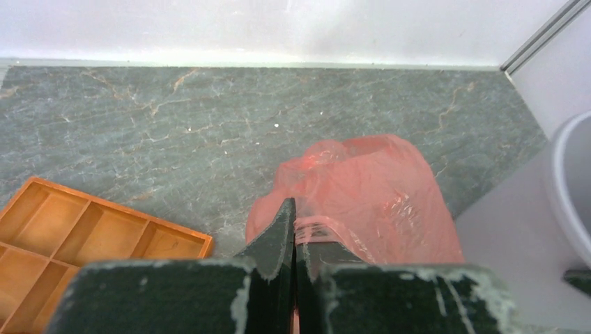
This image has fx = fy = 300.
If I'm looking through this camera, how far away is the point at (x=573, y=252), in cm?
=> Estimated at 28.3 cm.
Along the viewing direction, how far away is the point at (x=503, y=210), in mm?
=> Looks like 372 mm.
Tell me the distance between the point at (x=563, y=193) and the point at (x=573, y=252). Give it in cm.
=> About 5.8 cm.
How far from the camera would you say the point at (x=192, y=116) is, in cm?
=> That's 54.9 cm.
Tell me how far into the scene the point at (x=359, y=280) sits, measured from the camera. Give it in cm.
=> About 3.1 cm.
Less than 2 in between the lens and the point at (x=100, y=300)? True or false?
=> True.
